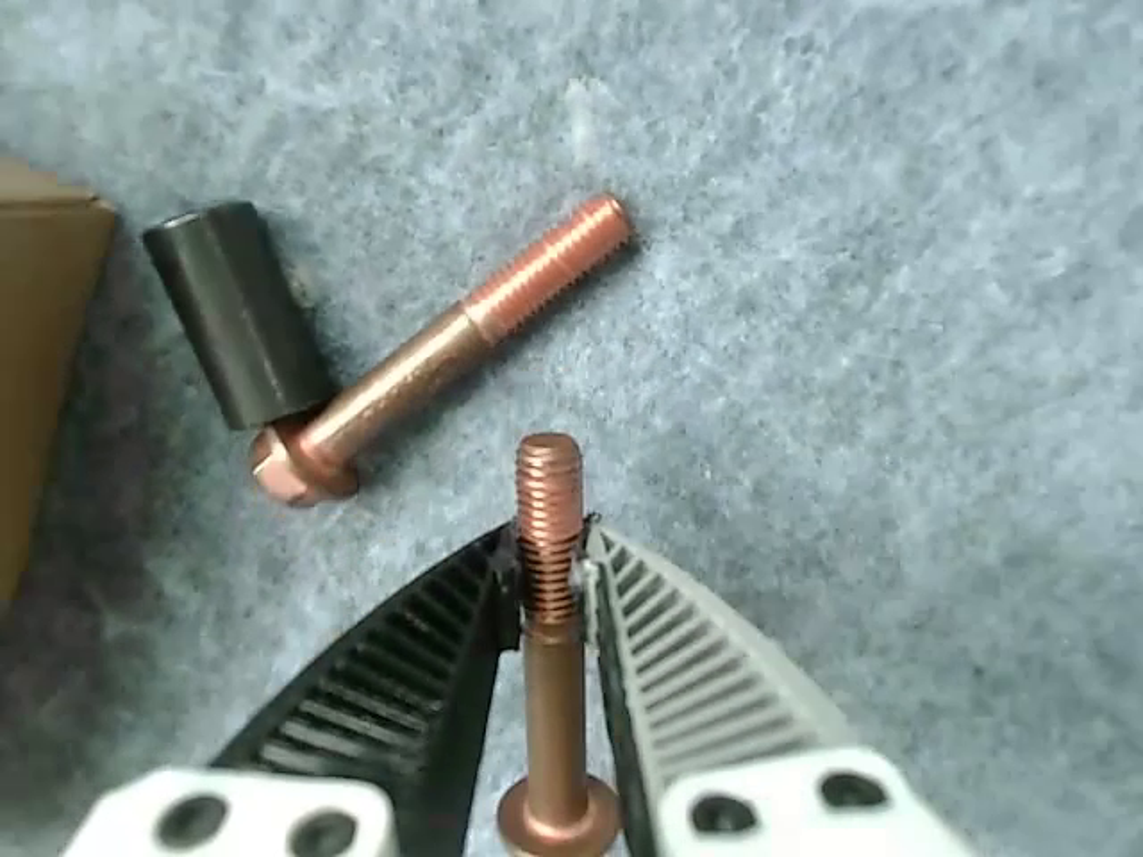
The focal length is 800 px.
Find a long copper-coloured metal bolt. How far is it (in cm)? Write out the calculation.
Position in the image: (299, 456)
Edge pixels: (267, 490), (629, 235)
Apparent span = √((629 − 267)² + (490 − 235)²) = 443 px
Real span ≈ 7.3 cm
Distance = focal length × real span ÷ apparent span = 800 × 7.3 ÷ 443 = 13.2 cm
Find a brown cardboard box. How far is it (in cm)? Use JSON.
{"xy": [54, 224], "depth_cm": 12.2}
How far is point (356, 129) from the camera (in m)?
0.130
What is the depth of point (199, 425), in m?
0.148
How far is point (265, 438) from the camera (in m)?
0.134
